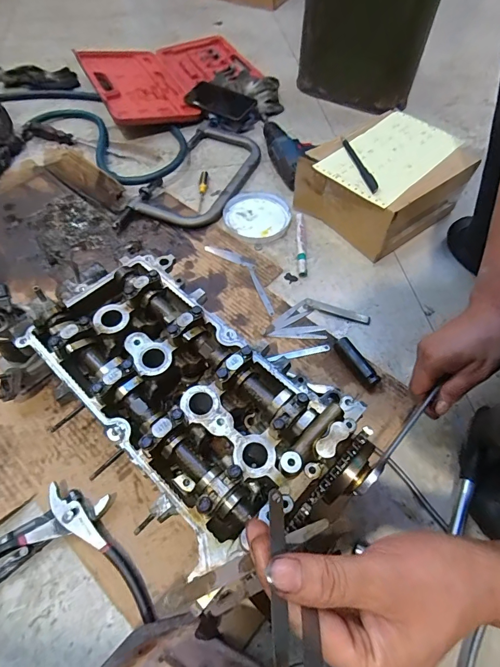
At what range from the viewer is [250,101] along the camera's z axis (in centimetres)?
83.8

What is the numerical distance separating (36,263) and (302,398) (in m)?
0.539

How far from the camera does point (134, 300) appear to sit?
0.437 meters

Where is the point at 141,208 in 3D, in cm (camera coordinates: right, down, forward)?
(-20.2, -23.1, 69.9)

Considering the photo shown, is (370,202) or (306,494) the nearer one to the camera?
(306,494)

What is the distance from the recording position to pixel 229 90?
0.862 m

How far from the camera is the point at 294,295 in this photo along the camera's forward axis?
2.018 ft

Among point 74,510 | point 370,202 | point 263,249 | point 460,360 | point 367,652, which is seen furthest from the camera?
point 263,249

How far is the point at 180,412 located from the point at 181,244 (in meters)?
0.397

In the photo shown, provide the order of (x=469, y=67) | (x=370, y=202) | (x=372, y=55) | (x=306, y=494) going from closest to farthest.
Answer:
(x=306, y=494) < (x=370, y=202) < (x=372, y=55) < (x=469, y=67)

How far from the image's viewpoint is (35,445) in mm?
486

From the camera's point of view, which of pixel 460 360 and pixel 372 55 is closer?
pixel 460 360

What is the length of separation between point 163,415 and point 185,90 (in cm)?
86.6

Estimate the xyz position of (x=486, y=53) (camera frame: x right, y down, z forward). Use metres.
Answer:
(0.664, -0.785, 1.060)

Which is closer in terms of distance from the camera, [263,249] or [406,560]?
[406,560]

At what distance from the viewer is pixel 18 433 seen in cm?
49.4

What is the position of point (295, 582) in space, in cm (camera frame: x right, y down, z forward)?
(2.3, 12.4, 18.8)

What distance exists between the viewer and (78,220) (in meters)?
0.701

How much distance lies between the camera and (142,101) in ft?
2.824

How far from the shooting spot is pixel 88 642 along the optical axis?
0.389 m

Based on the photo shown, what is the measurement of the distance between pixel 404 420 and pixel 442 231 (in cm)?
38.6

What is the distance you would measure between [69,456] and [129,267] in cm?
25.0

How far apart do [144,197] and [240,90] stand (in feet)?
1.187
